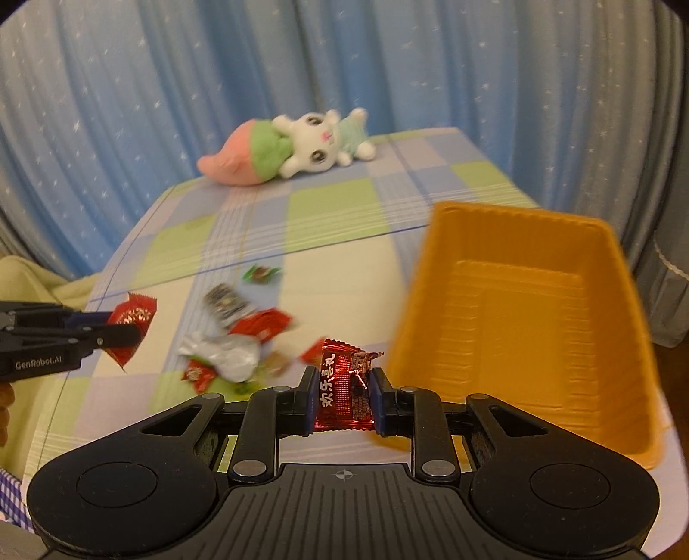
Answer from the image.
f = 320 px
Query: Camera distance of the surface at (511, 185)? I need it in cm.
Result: 46cm.
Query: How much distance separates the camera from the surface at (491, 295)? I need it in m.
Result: 0.32m.
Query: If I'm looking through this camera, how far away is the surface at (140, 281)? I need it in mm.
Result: 489mm.
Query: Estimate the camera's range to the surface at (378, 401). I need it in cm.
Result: 11cm.
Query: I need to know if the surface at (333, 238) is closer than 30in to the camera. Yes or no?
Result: Yes.
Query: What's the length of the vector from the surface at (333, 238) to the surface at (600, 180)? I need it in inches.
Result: 43in.
